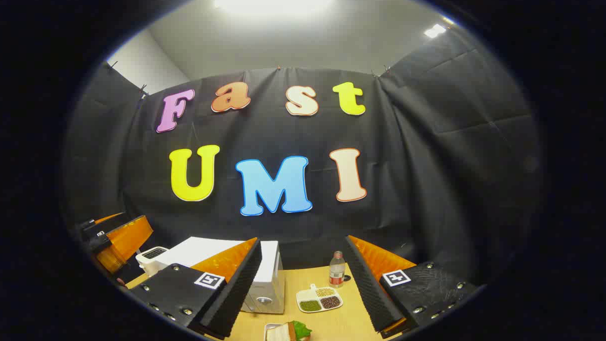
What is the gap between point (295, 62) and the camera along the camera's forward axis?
1444mm

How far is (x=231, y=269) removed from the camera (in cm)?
8.1

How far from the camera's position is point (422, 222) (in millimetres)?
596

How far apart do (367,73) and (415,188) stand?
922 millimetres

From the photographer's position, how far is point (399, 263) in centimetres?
8.0

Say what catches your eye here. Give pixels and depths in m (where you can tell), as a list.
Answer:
- small bottle (336,269): 0.476 m
- white toaster (151,257)
- microwave (271,276): 0.324 m

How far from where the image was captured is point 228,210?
690 millimetres

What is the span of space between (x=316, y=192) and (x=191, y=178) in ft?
2.052

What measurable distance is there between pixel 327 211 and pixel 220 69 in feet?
6.842

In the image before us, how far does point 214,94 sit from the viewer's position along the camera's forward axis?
70.2cm

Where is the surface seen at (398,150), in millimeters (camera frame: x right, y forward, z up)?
(523, 762, 126)

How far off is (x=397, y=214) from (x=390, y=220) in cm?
5.5

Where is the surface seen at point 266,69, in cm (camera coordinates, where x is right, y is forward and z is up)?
(-22.0, 78.5, 70.5)

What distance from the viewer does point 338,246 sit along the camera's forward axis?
0.741m

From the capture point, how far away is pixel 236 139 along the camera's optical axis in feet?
2.374

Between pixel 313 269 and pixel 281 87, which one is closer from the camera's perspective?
pixel 313 269

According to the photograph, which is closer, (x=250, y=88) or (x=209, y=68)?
(x=250, y=88)

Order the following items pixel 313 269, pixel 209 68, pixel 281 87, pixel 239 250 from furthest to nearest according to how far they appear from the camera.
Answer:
1. pixel 209 68
2. pixel 281 87
3. pixel 313 269
4. pixel 239 250
